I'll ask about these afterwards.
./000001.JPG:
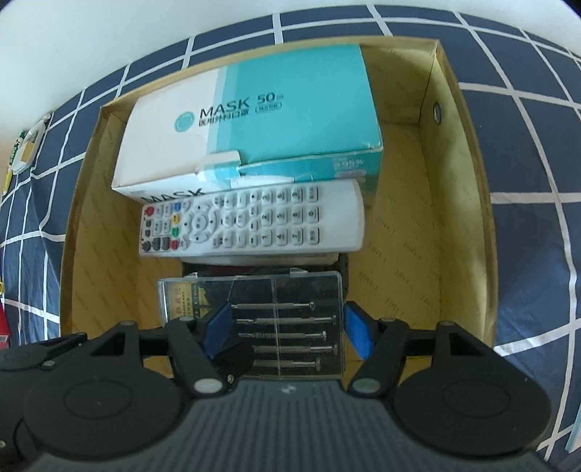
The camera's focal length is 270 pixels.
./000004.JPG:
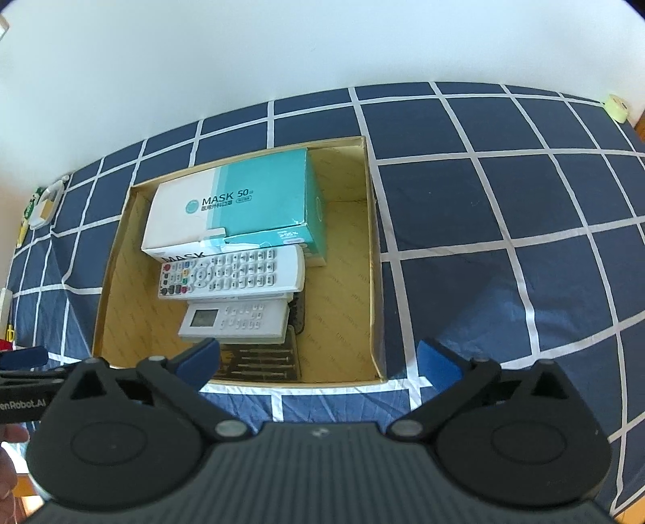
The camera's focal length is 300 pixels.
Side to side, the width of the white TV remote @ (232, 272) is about 5.0 cm.
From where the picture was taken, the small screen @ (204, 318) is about 30.5 cm away.
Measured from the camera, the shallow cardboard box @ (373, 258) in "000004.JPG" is 24.8 cm away.
